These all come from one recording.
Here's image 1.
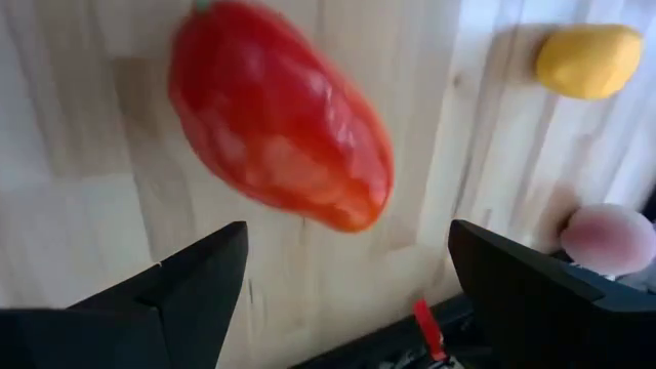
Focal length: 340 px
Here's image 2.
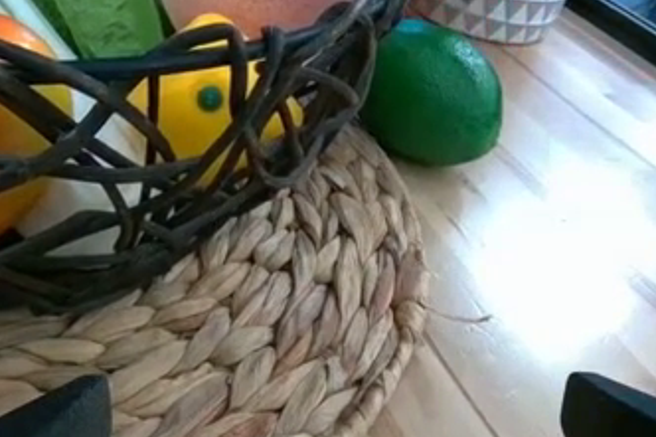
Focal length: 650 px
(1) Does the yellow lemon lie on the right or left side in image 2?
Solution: Left.
